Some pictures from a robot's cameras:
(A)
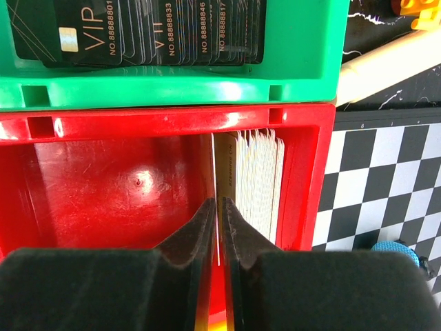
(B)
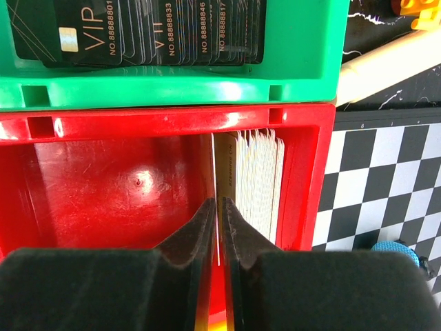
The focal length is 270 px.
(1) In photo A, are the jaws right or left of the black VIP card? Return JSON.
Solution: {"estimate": "right"}
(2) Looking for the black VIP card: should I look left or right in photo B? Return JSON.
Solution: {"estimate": "left"}
